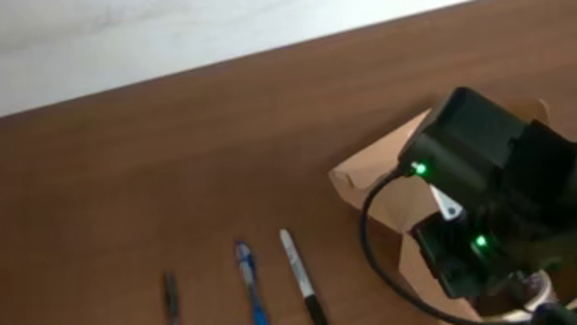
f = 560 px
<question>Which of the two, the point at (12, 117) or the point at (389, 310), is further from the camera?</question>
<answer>The point at (12, 117).</answer>
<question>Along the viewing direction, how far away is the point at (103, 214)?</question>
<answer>Around 0.709 m.</answer>
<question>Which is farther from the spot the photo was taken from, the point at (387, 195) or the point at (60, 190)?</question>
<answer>The point at (60, 190).</answer>
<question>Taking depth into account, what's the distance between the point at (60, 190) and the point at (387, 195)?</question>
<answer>Around 0.435 m.</answer>
